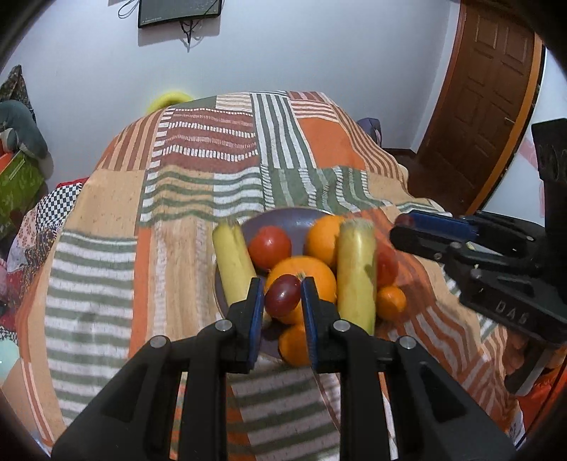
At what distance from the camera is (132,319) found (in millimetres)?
180

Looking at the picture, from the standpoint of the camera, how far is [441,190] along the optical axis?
1587 mm

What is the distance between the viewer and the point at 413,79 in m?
1.241

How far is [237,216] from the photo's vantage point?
10.94 inches

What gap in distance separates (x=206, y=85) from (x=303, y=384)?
123.1cm

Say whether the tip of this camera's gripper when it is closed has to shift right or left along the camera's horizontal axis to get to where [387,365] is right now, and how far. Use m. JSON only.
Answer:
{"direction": "right", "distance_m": 0.038}

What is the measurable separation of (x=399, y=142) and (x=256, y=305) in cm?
218.3

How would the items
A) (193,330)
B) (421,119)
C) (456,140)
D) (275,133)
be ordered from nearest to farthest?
(193,330)
(275,133)
(456,140)
(421,119)

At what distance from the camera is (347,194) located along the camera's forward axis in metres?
0.375

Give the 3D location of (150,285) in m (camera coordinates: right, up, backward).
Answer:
(-0.151, -0.064, -0.208)

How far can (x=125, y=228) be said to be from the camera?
0.236m

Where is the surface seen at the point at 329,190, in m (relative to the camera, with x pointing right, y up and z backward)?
(0.075, 0.064, -0.352)

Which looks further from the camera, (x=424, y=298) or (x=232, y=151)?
(x=232, y=151)

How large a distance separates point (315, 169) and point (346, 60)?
120.2cm

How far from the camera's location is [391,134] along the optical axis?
1.648 meters

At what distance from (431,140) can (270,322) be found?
7.268 feet

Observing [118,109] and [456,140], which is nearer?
[118,109]

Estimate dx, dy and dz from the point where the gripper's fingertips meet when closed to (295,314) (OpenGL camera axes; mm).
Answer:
(10, -36, -40)

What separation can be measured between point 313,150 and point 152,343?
0.404 meters

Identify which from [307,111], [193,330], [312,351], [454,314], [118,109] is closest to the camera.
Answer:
[312,351]

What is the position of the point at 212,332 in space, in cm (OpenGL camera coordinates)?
(-2.8, -4.0, -7.4)

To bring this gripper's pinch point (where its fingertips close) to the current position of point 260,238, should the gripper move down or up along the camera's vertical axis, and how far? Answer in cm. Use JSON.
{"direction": "up", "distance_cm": 2.5}

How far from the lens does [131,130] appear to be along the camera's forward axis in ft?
1.014

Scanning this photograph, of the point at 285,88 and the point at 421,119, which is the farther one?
the point at 421,119

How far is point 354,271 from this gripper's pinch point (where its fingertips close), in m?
0.075

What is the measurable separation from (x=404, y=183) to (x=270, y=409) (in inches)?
20.52

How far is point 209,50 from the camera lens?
760 mm
